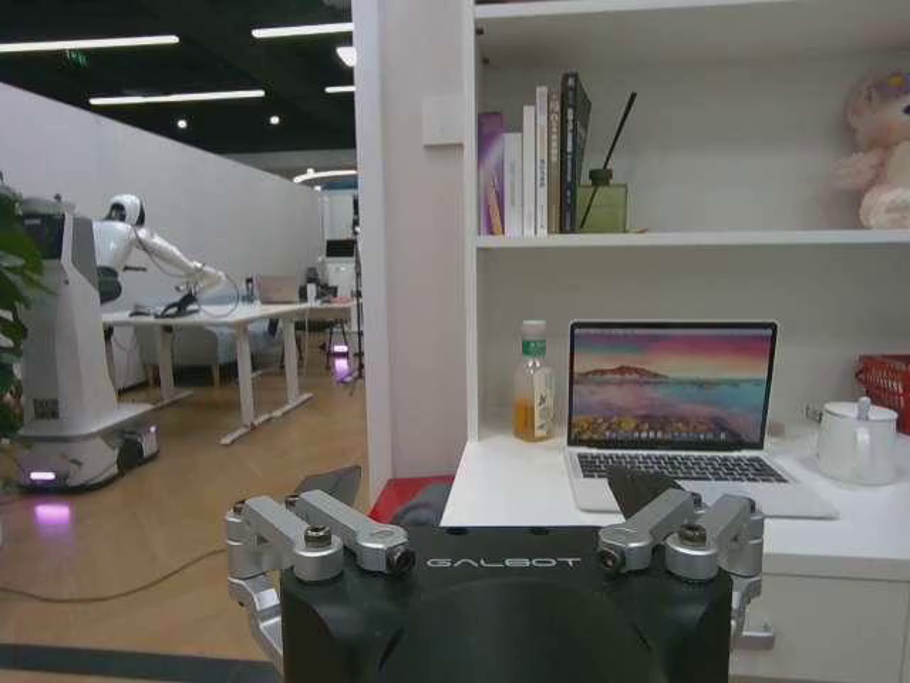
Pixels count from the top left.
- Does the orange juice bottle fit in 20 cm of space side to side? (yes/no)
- yes
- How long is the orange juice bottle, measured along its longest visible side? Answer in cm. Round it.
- 20 cm
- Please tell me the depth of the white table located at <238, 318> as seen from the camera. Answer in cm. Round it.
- 340 cm
